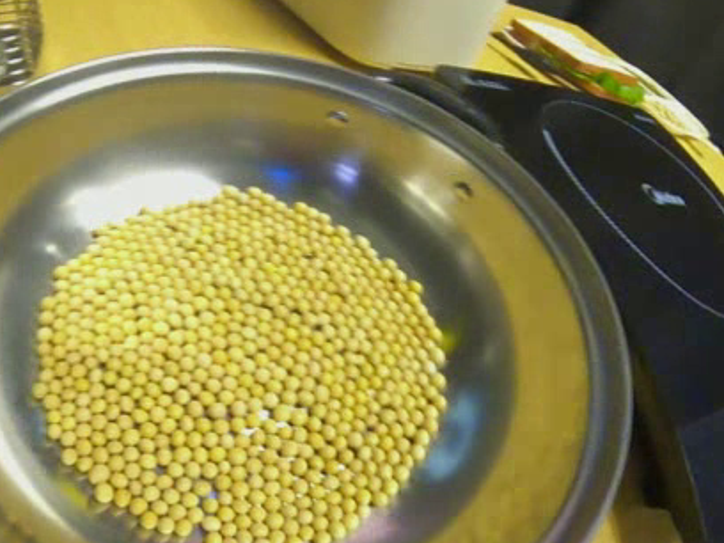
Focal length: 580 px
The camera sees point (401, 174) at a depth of 245 millimetres.
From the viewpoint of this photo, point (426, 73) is 447 millimetres away.
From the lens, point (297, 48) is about 450 millimetres away.
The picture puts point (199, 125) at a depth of 221 millimetres.
